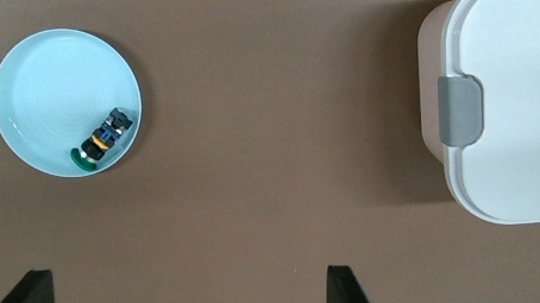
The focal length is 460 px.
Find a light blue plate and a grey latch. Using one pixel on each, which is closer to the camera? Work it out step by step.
Light blue plate: pixel (61, 79), depth ≈ 57.1 cm
Grey latch: pixel (460, 93), depth ≈ 41.0 cm
Comparison: 41.0 < 57.1
Closer: grey latch
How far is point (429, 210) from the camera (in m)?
0.589
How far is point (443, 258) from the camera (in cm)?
60.0
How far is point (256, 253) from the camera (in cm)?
60.6
